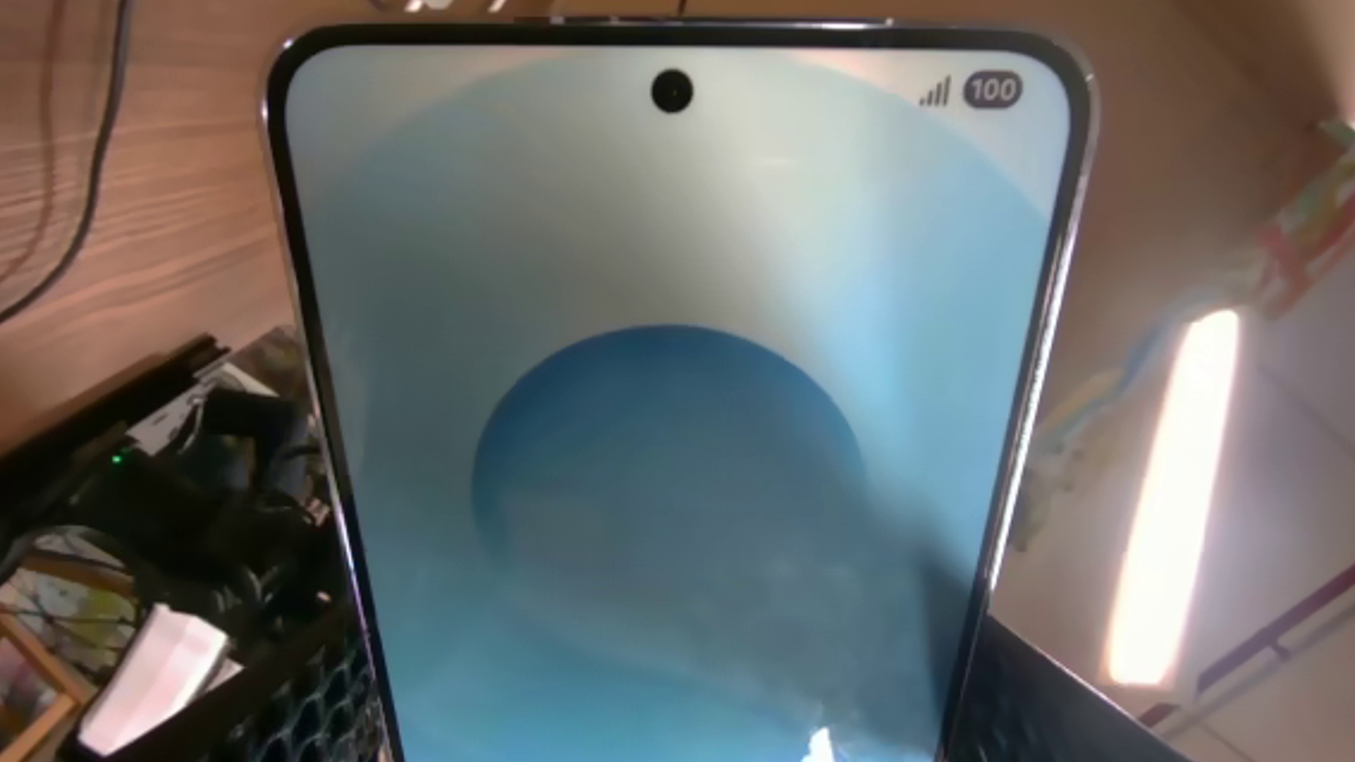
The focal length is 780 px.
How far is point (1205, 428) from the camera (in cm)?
282.4
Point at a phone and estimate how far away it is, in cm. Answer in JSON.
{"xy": [677, 240], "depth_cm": 6.9}
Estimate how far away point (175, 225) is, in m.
0.429
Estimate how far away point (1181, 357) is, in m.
2.836
